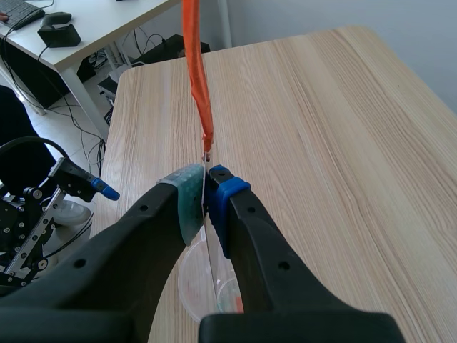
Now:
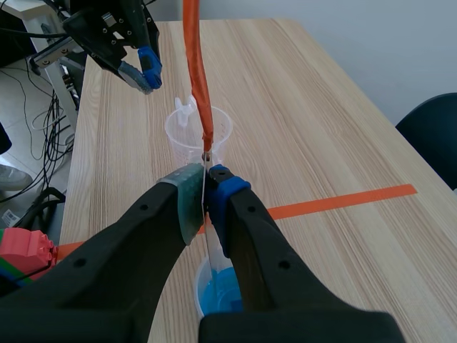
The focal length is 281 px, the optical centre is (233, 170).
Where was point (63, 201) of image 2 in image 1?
hidden
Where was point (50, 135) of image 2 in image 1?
hidden
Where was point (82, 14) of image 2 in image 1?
out of view
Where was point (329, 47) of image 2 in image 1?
[413, 49]
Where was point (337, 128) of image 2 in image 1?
[443, 218]
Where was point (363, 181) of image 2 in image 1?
out of view
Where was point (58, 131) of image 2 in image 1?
hidden
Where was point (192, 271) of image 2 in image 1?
out of view
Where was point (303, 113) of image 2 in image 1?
[385, 190]
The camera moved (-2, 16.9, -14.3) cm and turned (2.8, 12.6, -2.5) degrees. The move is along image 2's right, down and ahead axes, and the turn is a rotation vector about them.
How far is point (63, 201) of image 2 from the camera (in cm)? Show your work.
Match in image 1: hidden, so can't triangulate
Depth by eye: about 67.5 cm
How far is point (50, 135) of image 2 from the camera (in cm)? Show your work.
Match in image 1: hidden, so can't triangulate
Depth by eye: about 127.7 cm
